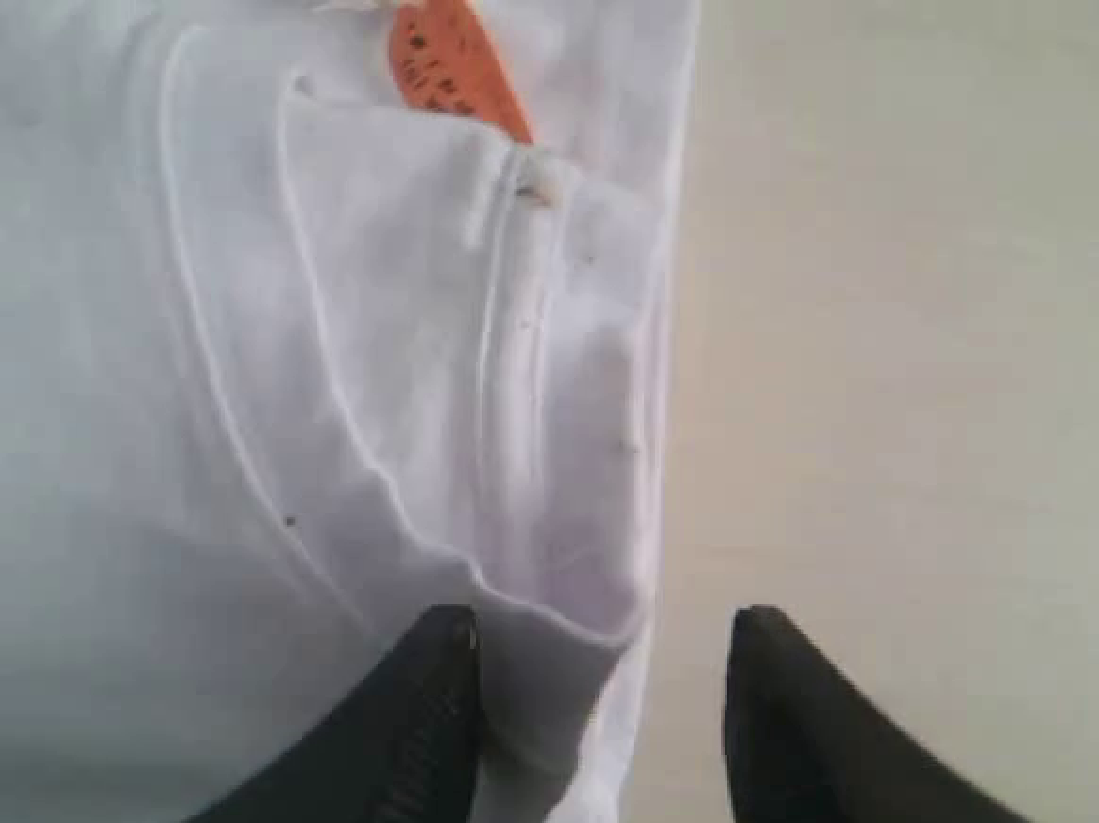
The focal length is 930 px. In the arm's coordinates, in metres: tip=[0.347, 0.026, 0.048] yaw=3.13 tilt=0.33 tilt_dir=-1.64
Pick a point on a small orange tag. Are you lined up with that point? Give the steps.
Small orange tag: at (450, 57)
Going straight down, the gripper lands at: (586, 569)
Gap right in the picture: about -0.027 m
Gap up in the picture: about 0.094 m
Picture right, in the arm's axes = (cos(yaw), sin(yaw)) = (cos(3.13), sin(3.13)) = (-1.000, 0.012)
Picture up, in the arm's axes = (-sin(yaw), cos(yaw)) = (-0.012, -1.000)
Move = gap right * picture right + gap up * picture up = -0.027 * (-1.000, 0.012) + 0.094 * (-0.012, -1.000) = (0.026, -0.094) m
Target = tip + move = (0.347, 0.026) + (0.026, -0.094) = (0.373, -0.068) m
Length of the move = sqrt(0.026^2 + (-0.094)^2) = 0.098 m
Lined up (within 0.02 m)? 0.098 >= 0.02, so no
